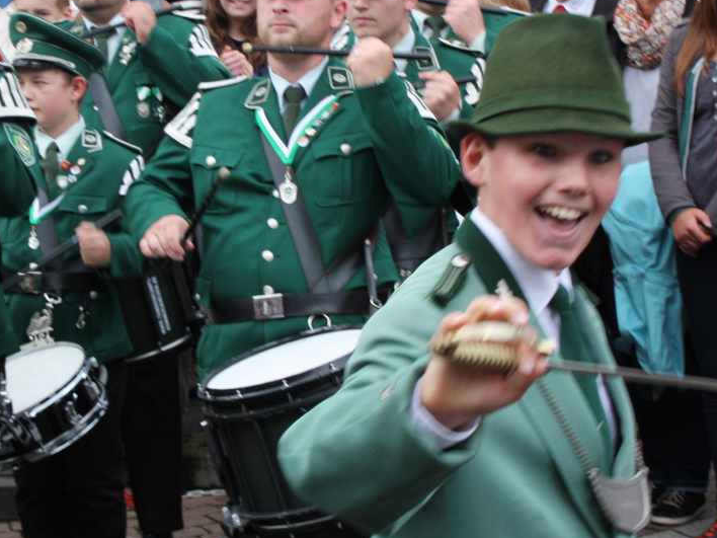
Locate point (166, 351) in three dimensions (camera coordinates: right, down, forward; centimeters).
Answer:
(-77, 33, 580)

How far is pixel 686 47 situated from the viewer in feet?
19.6

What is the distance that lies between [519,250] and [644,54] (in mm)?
4586

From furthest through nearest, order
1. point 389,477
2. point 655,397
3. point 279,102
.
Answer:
point 655,397, point 279,102, point 389,477

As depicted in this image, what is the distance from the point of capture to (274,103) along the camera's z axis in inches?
181

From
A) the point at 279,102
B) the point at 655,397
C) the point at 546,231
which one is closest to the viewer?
the point at 546,231

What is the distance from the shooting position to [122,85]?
6343 millimetres

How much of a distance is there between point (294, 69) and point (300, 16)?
17cm

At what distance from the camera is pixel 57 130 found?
18.4 feet

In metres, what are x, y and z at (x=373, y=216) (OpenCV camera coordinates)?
(0.05, -0.16, 4.54)

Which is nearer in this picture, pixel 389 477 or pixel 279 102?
pixel 389 477

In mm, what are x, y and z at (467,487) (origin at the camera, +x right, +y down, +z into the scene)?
(157, 316, 2121)

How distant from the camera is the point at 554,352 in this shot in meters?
2.33

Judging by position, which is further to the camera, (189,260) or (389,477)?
(189,260)

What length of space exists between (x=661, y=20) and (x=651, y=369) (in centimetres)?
161

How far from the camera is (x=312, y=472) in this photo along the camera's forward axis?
1994 millimetres

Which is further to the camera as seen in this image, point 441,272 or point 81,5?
point 81,5

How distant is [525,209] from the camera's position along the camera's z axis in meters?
2.29

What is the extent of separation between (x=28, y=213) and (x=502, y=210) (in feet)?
11.4

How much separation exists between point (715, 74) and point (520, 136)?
382 centimetres

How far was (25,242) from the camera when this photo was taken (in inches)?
212

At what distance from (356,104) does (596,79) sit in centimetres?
229

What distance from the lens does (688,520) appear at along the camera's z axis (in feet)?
20.8
